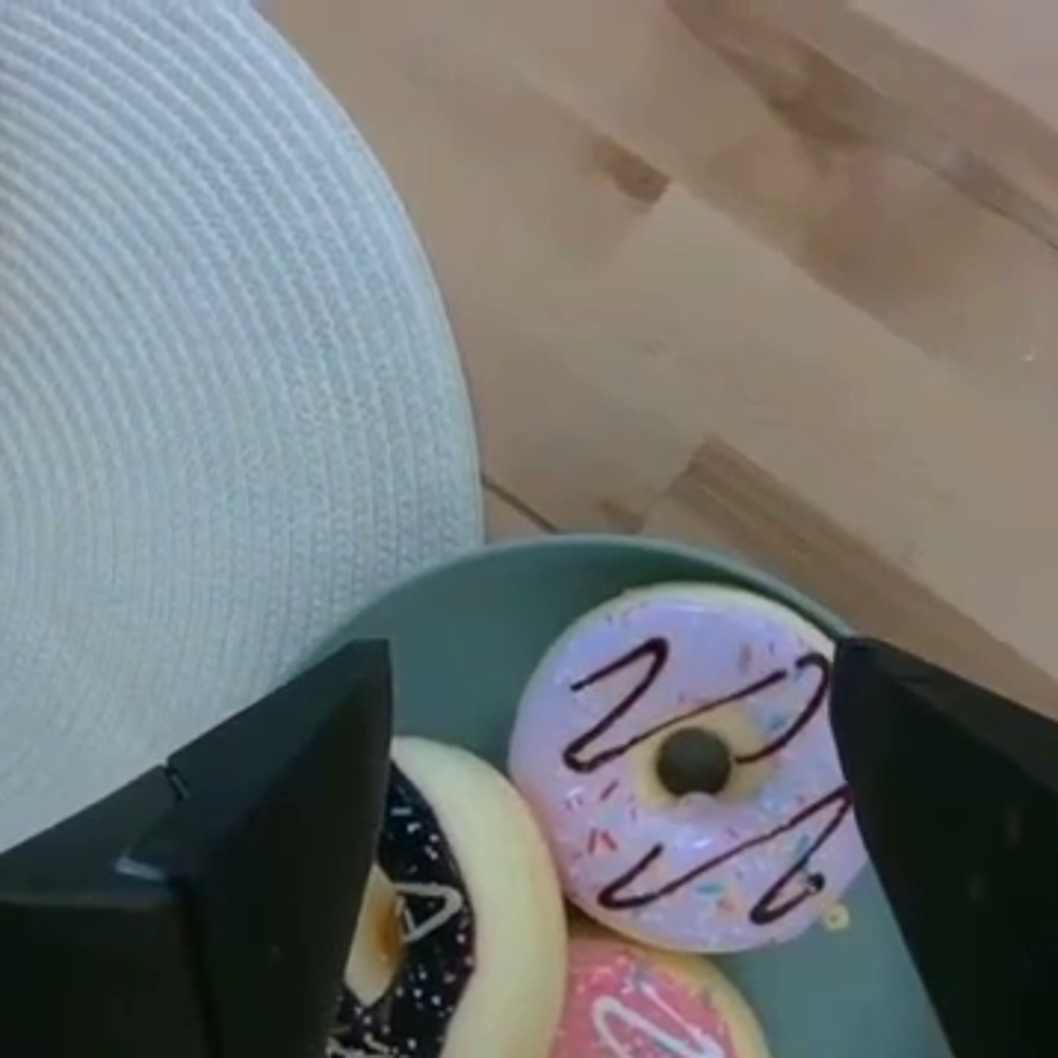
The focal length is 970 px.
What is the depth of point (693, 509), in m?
0.24
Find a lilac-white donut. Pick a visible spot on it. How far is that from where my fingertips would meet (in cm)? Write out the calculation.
Where the fingertips would meet: pixel (637, 698), depth ≈ 10.9 cm
Lilac-white donut: pixel (675, 769), depth ≈ 20.6 cm
Forward = object depth - fingertip depth = 20.6 - 10.9 = 9.7 cm
Right of the fingertips ≈ 1.8 cm
Down from the fingertips ≈ 3.2 cm
Total distance = √(forward² + right² + down²) = √(9.7² + 1.8² + 3.2²) = 10.4 cm
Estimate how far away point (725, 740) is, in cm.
20.6
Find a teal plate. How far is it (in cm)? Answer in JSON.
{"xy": [471, 622], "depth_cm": 22.9}
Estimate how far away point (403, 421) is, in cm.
24.2
